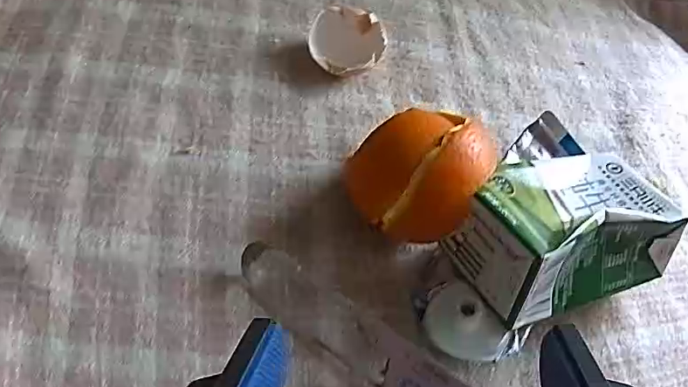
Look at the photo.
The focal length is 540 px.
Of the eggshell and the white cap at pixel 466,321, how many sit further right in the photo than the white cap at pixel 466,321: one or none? none
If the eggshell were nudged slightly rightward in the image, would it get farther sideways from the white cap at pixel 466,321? no
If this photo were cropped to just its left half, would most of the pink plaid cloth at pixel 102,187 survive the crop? yes
